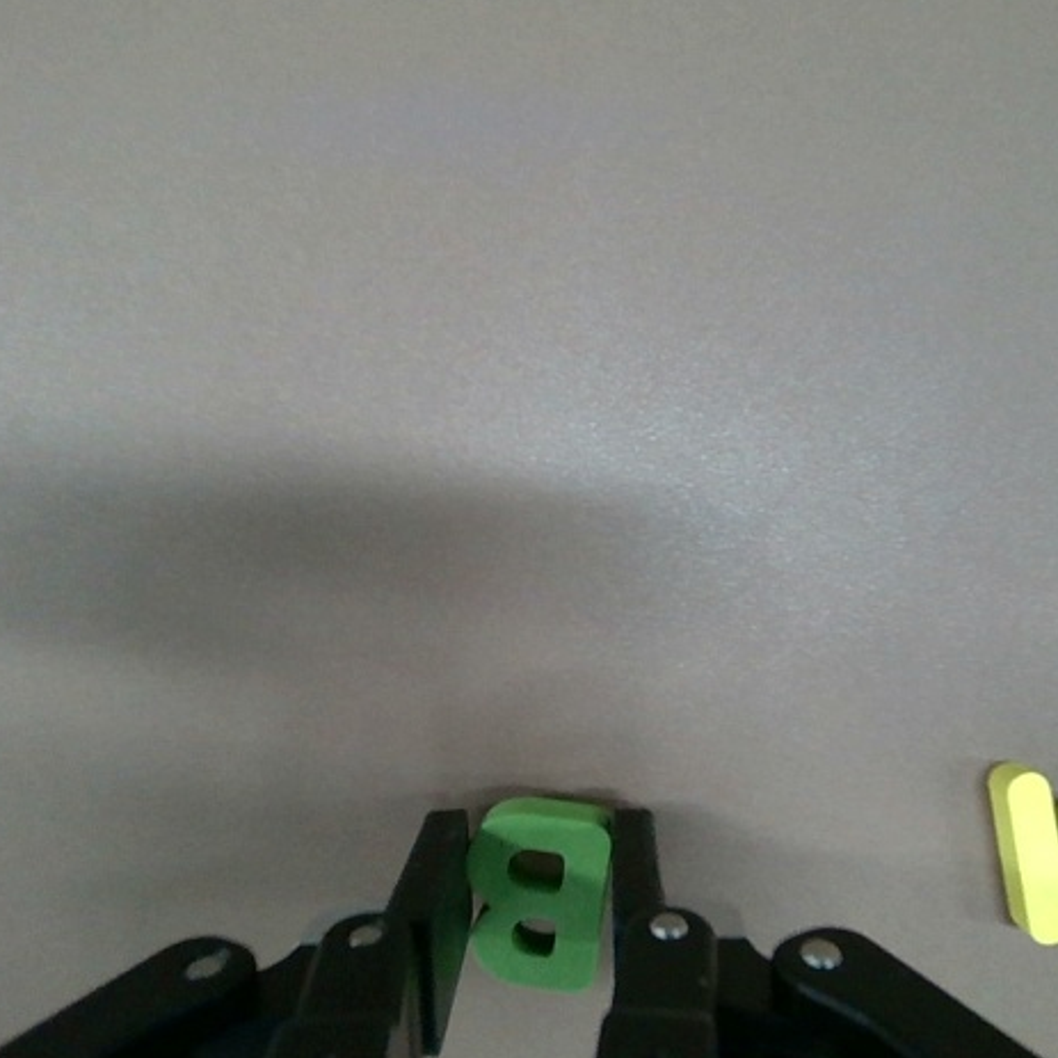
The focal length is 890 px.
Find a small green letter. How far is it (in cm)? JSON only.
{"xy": [538, 851], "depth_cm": 15.0}
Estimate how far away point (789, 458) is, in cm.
16.7
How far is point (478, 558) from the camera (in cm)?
16.3
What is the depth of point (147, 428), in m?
0.158
